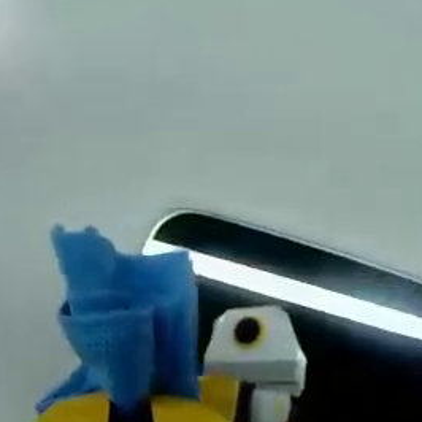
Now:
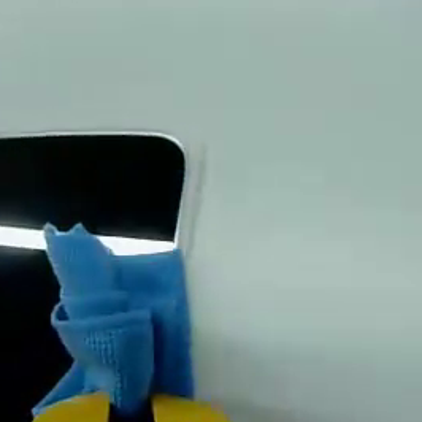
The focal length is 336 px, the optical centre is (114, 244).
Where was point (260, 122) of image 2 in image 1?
out of view
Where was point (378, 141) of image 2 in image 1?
out of view
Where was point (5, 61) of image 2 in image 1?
[372, 128]
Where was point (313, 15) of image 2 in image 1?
out of view
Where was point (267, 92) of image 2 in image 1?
out of view
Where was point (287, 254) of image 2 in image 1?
out of view
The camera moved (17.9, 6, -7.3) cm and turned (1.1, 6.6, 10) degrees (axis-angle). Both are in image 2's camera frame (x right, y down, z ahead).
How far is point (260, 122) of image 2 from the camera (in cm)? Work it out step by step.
Match in image 1: out of view, so can't triangulate
Depth ≈ 14.3 cm
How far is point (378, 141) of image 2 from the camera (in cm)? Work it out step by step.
Match in image 1: out of view, so can't triangulate
Depth ≈ 12.2 cm
